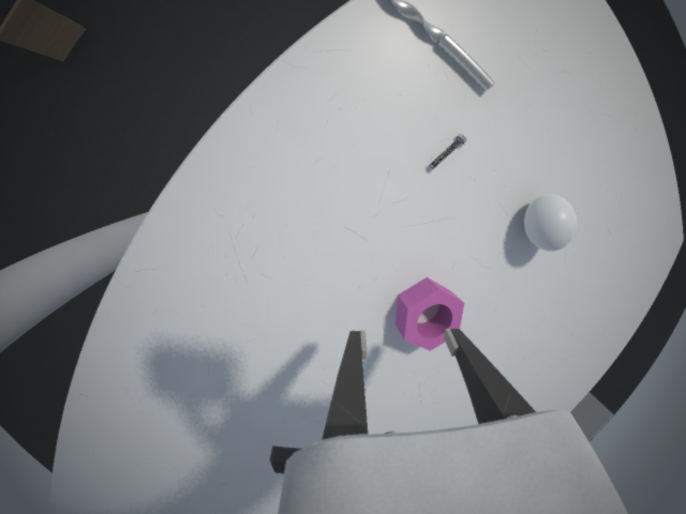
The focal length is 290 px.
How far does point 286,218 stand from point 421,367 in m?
0.147

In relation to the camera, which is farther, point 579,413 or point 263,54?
point 579,413

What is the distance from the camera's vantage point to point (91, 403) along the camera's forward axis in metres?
0.184

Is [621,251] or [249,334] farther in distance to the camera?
[621,251]

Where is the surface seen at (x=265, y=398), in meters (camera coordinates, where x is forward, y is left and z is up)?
(0.197, 0.059, -0.108)

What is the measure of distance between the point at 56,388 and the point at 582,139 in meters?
2.642

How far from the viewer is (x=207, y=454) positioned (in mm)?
213

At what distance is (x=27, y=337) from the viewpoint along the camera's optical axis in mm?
1055

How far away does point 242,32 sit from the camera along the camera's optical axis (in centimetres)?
85.1

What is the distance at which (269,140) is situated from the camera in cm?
14.8

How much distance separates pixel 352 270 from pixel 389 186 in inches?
2.15

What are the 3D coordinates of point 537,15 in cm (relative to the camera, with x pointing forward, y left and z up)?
(13.5, -15.3, 19.0)

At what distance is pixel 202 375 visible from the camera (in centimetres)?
18.6

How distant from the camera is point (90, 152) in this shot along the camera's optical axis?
0.883 metres

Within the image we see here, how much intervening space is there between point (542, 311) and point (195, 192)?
278mm

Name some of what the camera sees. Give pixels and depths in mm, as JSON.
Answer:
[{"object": "ball", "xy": [550, 223], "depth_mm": 149}, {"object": "nut", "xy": [420, 301], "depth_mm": 165}, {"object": "bolt", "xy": [449, 150], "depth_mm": 157}]

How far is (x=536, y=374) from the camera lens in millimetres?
234

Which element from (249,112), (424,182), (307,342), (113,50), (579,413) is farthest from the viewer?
(579,413)
